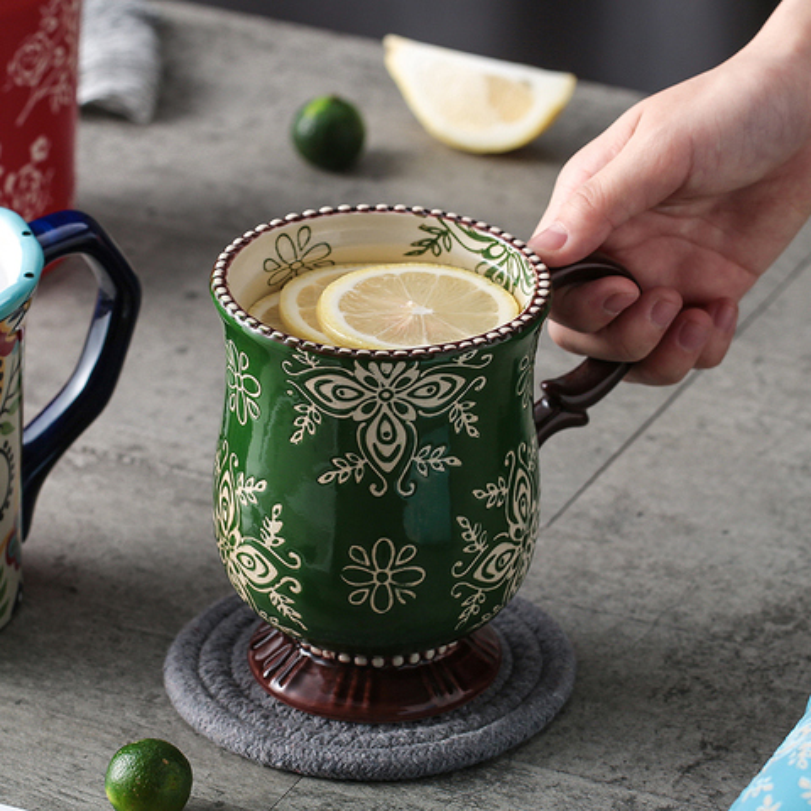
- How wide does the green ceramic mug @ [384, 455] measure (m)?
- 0.076 m
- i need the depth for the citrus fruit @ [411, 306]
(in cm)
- 48.4 cm
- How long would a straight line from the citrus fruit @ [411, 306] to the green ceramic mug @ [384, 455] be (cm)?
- 4.1 cm
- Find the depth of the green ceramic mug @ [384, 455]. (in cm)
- 46.7 cm
